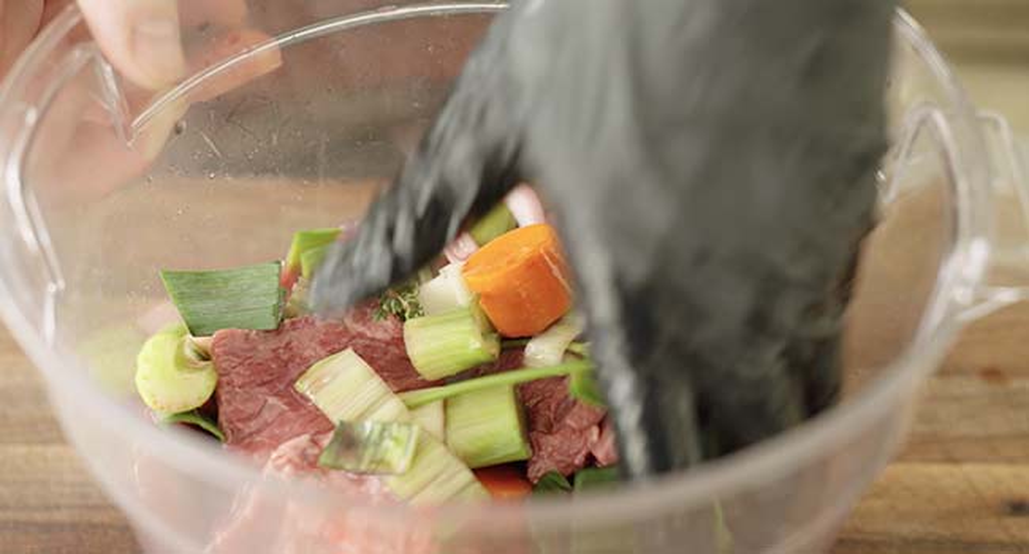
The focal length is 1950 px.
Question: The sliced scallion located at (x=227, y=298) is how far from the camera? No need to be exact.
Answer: Approximately 631 mm

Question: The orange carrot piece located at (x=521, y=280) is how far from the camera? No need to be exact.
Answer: Approximately 615 mm

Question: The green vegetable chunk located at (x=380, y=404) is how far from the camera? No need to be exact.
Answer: Approximately 599 mm

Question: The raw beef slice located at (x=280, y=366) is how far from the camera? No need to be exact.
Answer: Approximately 624 mm

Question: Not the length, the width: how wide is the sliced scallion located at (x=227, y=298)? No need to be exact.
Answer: Approximately 19 mm

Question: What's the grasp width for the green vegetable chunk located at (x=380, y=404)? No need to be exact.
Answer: Approximately 24 mm

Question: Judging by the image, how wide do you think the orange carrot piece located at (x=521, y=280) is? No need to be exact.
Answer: Approximately 32 mm

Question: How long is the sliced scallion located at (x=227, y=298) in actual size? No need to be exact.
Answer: Approximately 37 mm

